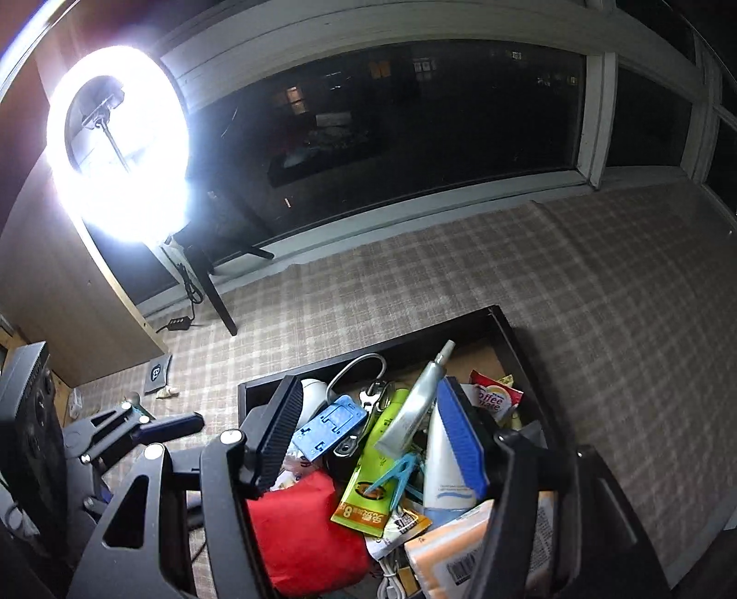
The estimated depth of the surface at (357, 125) from the camera is 39.1 cm.
The estimated depth of the surface at (163, 127) from the camera is 19.0 cm.
The estimated depth of the surface at (402, 388) from the camera is 28.9 cm.
The estimated depth of the surface at (543, 100) from the camera is 37.1 cm.
The estimated depth of the surface at (410, 274) from the camera is 42.0 cm.
The estimated depth of the surface at (610, 280) from the camera is 32.4 cm.
Judging by eye, the surface at (577, 416) is 24.2 cm from the camera.
